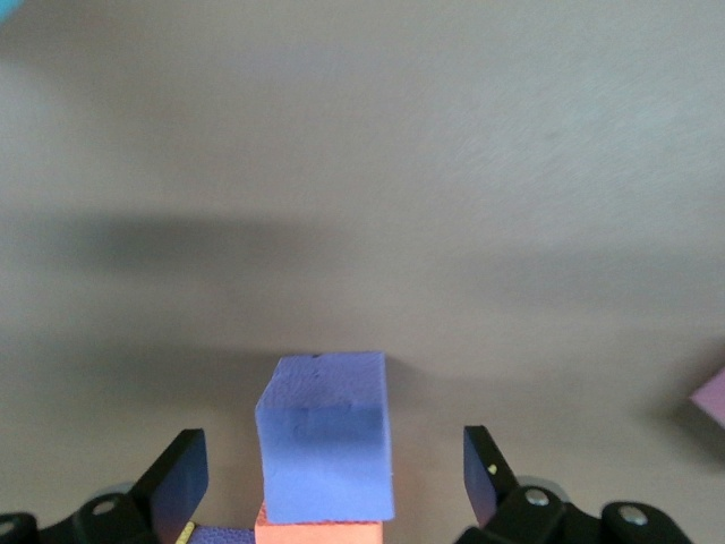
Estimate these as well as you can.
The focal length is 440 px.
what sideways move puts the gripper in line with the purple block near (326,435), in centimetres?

left by 0.5

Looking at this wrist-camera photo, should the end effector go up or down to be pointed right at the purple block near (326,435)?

down

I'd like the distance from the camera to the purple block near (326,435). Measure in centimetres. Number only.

18.3

